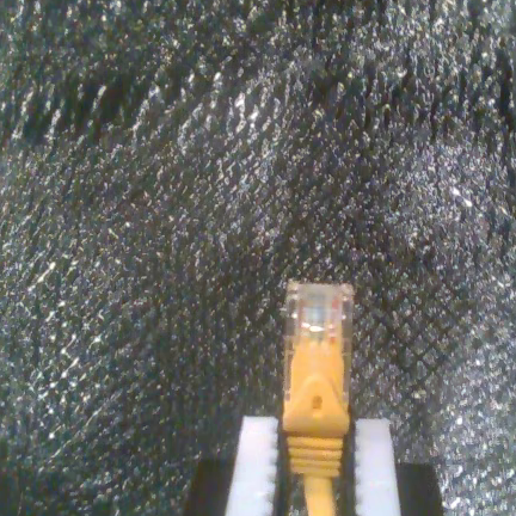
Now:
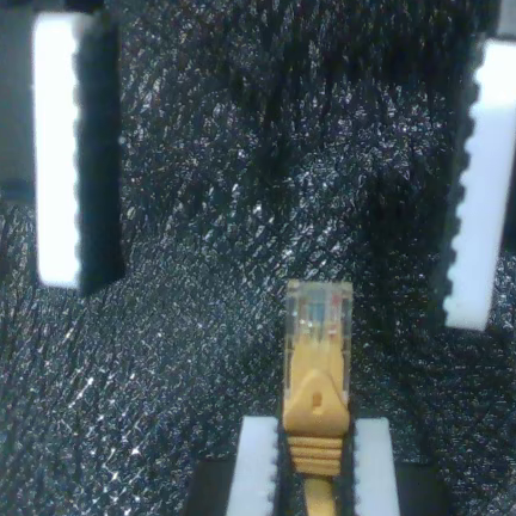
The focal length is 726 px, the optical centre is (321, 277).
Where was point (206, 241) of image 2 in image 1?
[182, 131]
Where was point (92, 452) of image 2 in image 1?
[51, 338]
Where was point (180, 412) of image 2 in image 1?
[146, 305]
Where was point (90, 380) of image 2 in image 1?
[51, 265]
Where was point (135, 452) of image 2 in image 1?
[97, 341]
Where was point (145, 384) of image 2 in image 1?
[110, 273]
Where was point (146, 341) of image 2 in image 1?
[113, 229]
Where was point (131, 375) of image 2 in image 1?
[96, 264]
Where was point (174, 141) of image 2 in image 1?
[154, 19]
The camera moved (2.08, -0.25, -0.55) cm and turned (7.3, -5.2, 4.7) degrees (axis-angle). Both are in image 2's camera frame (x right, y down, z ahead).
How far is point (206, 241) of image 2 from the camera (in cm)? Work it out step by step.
Same point in image 1: (182, 131)
Lens distortion: small
With the camera's turn undone = (182, 131) rotated by (-7.3, 5.2, -4.7) degrees = (244, 235)
Disparity in x = 244 - 206 = 38 px
Pixels from centre = 244 - 321 = -77 px
Depth = (focal length · move right - pixels from centre · move ahead) / disparity = (726 · 2.08 - (-77) · (-0.55)) / 38 = (1510.08 - 42.35) / 38 = 1467.73 / 38 = 38.6 cm
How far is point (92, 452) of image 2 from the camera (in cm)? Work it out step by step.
Same point in image 1: (51, 338)
Lens distortion: small
With the camera's turn undone = (51, 338) rotated by (-7.3, 5.2, -4.7) degrees = (129, 449)
Disparity in x = 129 - 92 = 37 px
Pixels from centre = 129 - 321 = -192 px
Depth = (focal length · move right - pixels from centre · move ahead) / disparity = (726 · 2.08 - (-192) · (-0.55)) / 37 = (1510.08 - 105.6) / 37 = 1404.48 / 37 = 38.0 cm
